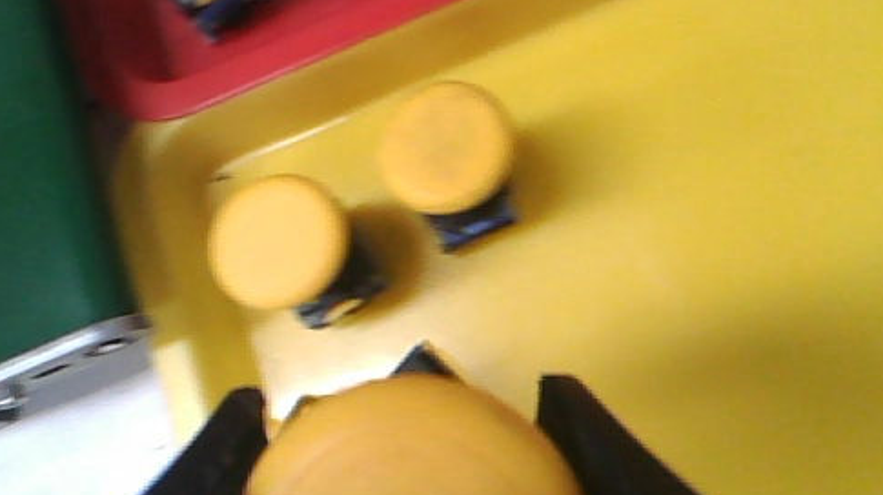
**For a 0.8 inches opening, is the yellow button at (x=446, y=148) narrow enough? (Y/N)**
N

